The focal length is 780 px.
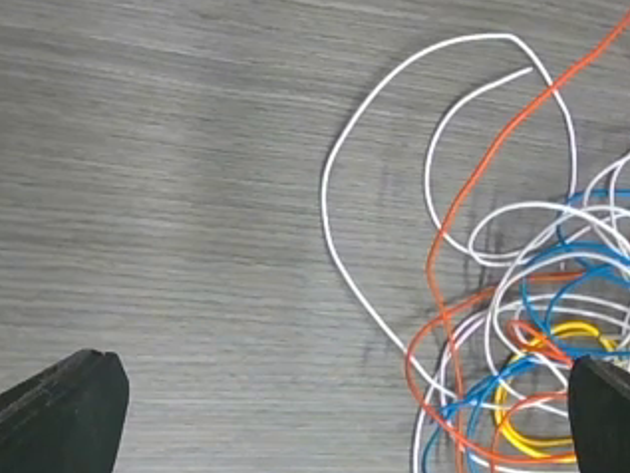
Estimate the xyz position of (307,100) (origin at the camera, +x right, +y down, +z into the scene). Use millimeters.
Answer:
(-3, -51, 297)

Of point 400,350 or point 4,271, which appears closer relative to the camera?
point 4,271

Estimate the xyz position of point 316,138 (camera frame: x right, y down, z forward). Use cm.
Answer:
(0.1, -3.7, 29.9)

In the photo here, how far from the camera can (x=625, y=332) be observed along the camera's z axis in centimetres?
34.3

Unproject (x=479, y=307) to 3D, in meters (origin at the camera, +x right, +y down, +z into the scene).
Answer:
(0.070, 0.030, 0.325)

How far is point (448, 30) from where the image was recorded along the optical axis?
0.309m

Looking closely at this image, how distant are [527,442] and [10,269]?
22.2 centimetres

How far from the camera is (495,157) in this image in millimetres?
319

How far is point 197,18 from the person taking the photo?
0.930ft

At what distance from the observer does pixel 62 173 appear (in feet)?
0.908

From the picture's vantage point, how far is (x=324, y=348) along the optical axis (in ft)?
1.012

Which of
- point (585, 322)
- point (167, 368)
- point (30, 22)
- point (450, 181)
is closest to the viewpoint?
point (30, 22)

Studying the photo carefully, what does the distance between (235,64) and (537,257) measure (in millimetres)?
140

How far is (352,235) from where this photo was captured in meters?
0.307

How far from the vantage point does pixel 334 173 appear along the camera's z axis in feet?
0.992

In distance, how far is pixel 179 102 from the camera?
28.5cm

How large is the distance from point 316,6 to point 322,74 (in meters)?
0.025

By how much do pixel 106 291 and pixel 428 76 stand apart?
5.79 inches

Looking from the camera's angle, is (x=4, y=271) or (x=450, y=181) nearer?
(x=4, y=271)

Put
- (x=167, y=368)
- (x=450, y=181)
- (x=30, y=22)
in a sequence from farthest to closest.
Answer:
(x=450, y=181)
(x=167, y=368)
(x=30, y=22)

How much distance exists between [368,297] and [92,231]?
10.8 centimetres

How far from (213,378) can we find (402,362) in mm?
77

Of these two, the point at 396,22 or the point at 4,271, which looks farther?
the point at 396,22
